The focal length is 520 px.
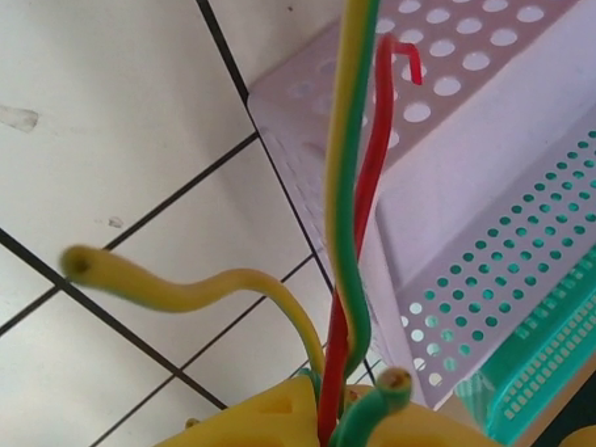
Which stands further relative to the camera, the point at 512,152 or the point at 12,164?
the point at 512,152

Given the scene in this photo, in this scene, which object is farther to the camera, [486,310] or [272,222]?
[486,310]

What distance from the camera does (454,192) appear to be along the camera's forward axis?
0.37 m

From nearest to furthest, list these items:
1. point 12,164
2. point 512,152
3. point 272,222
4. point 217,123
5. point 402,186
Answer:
point 12,164 → point 217,123 → point 272,222 → point 402,186 → point 512,152

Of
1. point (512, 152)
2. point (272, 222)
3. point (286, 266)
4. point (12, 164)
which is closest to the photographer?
point (12, 164)

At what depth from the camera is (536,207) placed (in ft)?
1.33

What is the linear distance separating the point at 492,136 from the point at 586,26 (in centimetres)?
10.6

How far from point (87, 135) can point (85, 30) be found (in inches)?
1.37

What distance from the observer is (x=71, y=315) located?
0.704ft

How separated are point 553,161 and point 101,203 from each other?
1.212 ft

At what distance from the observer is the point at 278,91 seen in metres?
0.20

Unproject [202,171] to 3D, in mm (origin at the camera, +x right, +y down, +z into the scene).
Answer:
(-39, -22, 217)

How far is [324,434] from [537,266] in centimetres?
35.3

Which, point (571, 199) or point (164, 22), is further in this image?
point (571, 199)

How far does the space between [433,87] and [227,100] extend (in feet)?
0.27

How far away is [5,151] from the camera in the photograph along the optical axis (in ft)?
0.54

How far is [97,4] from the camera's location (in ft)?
0.51

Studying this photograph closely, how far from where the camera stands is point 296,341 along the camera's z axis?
1.135 feet

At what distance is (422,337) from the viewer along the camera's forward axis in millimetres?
371

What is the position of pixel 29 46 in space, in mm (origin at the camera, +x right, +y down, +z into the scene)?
(-77, -51, 151)

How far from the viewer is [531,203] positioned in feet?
1.34

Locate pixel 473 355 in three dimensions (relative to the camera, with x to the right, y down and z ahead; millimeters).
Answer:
(122, 92, 355)

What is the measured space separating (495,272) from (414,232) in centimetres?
7.6
